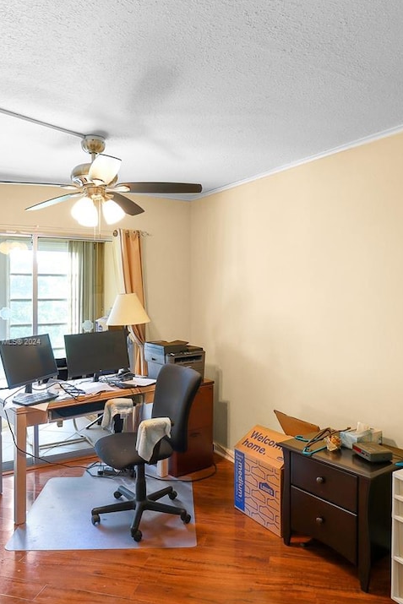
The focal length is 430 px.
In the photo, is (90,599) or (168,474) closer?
(90,599)

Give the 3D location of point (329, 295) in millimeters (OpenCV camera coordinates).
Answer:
(921, -41, 3103)

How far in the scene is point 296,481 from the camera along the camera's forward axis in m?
2.56

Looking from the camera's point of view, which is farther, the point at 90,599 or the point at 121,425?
the point at 121,425

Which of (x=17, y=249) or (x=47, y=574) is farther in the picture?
(x=17, y=249)

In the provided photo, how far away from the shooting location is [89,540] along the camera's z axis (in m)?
2.64

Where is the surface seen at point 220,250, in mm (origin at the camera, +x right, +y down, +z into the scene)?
(182, -491, 4265)

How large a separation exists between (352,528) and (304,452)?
0.47 m

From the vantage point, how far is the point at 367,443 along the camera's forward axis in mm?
2472

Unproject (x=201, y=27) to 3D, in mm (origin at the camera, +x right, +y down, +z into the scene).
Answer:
(0, -1032, 1738)

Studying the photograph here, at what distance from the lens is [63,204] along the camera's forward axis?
4.10 m

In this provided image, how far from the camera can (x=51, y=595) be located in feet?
6.99

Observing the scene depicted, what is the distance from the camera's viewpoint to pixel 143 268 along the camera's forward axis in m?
4.46

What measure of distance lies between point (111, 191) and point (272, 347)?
5.92 ft

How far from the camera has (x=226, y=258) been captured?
4167 mm

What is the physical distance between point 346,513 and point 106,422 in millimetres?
1801

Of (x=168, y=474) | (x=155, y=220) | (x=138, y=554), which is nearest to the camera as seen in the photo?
(x=138, y=554)

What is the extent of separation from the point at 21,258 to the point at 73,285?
20.2 inches

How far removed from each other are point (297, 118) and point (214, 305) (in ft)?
6.94

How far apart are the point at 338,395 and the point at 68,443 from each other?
8.59 ft

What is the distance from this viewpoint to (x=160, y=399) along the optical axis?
3213 millimetres

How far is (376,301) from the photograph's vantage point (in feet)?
9.10

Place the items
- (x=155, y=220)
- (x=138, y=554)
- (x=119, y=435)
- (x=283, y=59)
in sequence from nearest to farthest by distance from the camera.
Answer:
1. (x=283, y=59)
2. (x=138, y=554)
3. (x=119, y=435)
4. (x=155, y=220)
